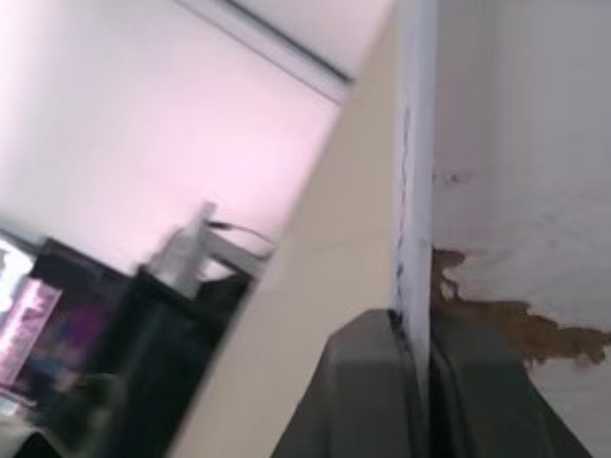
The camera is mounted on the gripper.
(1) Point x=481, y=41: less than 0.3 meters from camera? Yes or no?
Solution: Yes
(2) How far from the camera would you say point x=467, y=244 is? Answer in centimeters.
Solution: Roughly 11.2 centimeters
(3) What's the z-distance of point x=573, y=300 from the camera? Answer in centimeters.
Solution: Roughly 11.2 centimeters
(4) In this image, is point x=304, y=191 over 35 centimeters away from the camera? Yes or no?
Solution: Yes
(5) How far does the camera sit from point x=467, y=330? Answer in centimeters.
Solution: Roughly 8.2 centimeters
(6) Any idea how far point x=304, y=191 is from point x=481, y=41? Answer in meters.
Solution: Roughly 0.636 meters
